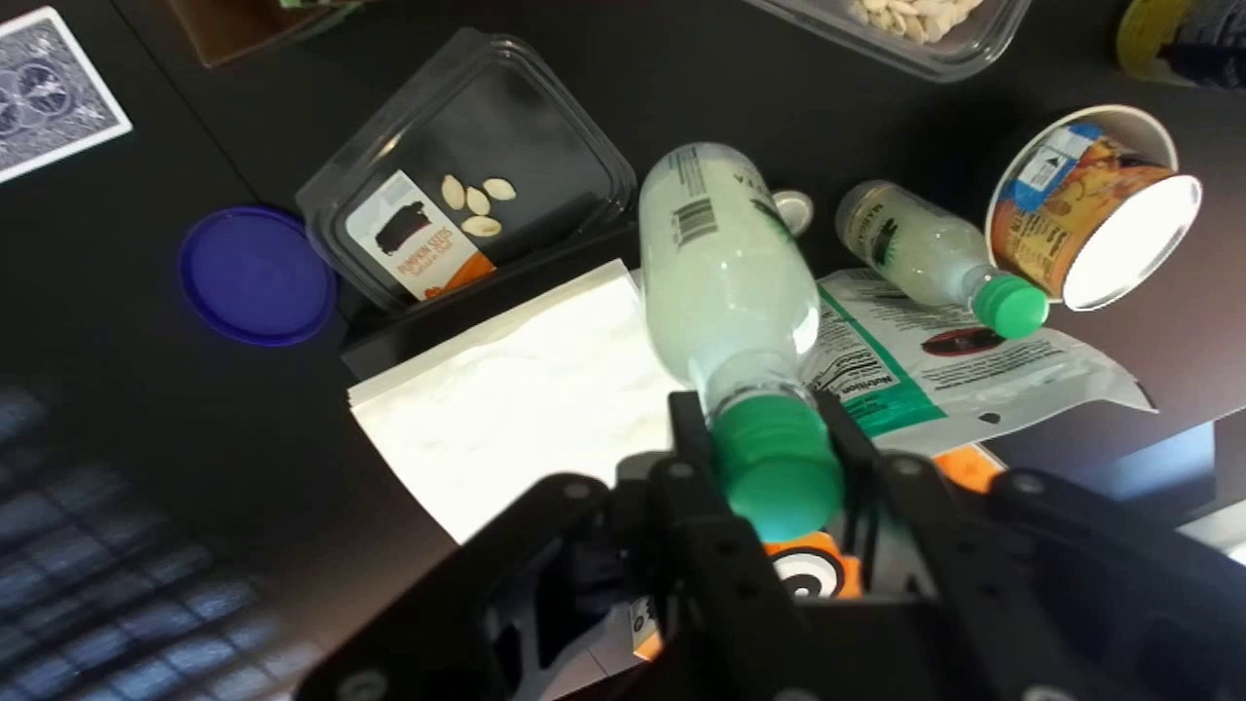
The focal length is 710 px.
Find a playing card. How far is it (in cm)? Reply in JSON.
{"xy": [62, 115], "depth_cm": 37.4}
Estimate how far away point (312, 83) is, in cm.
38.3
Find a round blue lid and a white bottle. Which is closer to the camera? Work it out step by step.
Round blue lid: pixel (257, 278), depth ≈ 42.4 cm
White bottle: pixel (733, 305), depth ≈ 18.8 cm
Comparison: 18.8 < 42.4
Answer: white bottle
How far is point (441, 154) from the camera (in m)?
0.41
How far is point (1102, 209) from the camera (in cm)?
36.7
